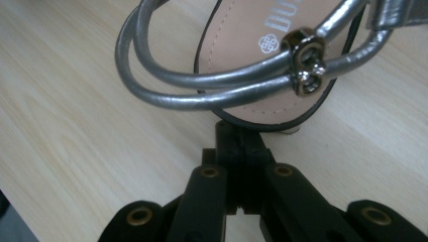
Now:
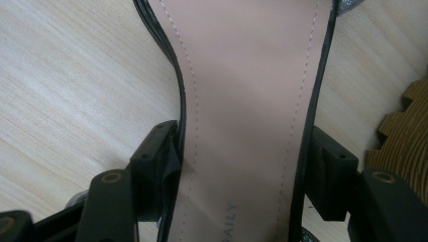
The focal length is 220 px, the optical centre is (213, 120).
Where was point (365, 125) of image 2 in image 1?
out of view
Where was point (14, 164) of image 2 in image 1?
out of view
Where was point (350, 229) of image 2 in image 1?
on the gripper
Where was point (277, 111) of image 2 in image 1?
out of view
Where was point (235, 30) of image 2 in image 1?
out of view
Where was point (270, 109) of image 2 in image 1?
out of view
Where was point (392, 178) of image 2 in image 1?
on the gripper
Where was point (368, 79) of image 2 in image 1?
out of view
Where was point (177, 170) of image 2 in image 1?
out of view
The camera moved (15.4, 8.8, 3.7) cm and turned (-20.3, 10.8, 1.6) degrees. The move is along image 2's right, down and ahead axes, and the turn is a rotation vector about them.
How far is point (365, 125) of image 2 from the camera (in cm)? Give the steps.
Match in image 1: out of view, so can't triangulate
Depth by eye ≈ 11.0 cm
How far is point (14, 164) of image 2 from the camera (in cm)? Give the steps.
Match in image 1: out of view, so can't triangulate
Depth by eye ≈ 12.5 cm
